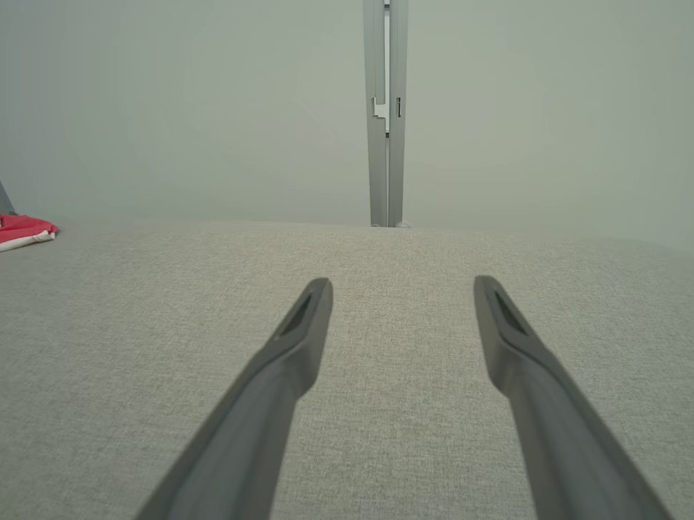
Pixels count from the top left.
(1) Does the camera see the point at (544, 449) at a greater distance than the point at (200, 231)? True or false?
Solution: false
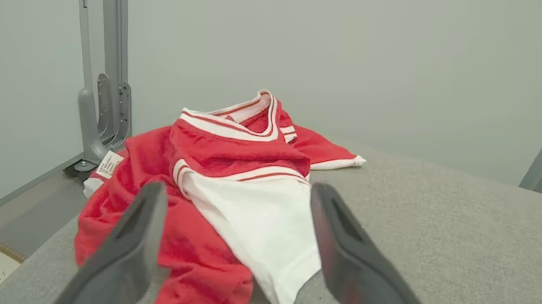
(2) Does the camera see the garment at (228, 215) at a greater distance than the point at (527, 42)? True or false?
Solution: false
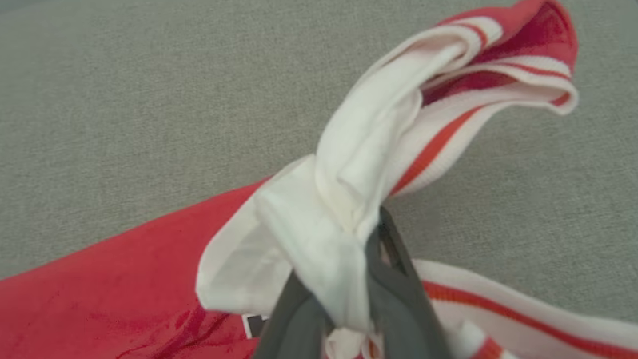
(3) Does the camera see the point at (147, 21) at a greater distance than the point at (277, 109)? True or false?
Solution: true
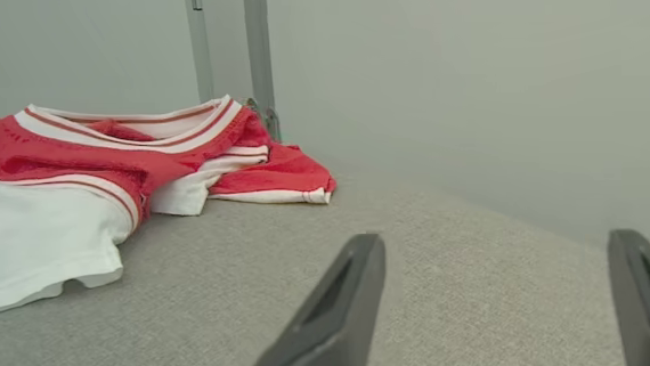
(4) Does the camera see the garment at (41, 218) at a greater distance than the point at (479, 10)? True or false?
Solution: false
